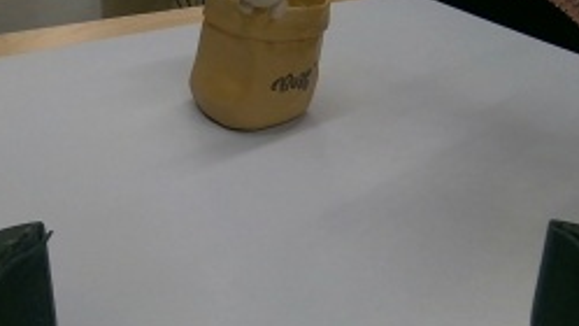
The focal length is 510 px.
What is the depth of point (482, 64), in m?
0.47
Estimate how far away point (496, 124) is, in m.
0.38
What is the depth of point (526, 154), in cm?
34.6
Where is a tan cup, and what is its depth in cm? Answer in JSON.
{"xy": [254, 71], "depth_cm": 29.8}
